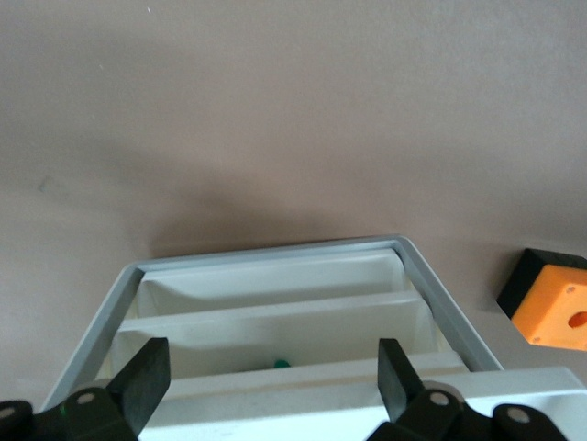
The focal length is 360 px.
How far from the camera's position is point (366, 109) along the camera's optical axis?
305 mm

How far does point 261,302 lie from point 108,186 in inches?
7.24

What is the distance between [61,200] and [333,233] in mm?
263

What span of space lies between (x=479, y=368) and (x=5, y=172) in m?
0.412

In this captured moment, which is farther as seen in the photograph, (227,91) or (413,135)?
(413,135)

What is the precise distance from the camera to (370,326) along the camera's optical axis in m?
0.296

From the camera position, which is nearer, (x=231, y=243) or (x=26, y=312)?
(x=231, y=243)

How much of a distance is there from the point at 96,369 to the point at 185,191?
16.2cm

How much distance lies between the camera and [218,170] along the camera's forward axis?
0.325m

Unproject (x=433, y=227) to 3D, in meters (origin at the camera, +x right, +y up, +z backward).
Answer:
(0.140, -0.003, -0.361)

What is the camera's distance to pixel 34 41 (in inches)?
10.70

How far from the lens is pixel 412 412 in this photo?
0.100 meters

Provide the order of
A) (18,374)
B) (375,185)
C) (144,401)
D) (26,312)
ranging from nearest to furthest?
(144,401) < (375,185) < (26,312) < (18,374)

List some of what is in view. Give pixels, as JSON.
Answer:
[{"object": "drawer", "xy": [276, 304]}]

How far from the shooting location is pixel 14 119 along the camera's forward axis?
11.73 inches

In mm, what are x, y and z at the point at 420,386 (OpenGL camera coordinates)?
(40, -52, -114)

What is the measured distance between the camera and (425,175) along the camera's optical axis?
33.5 centimetres

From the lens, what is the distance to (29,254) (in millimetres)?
359
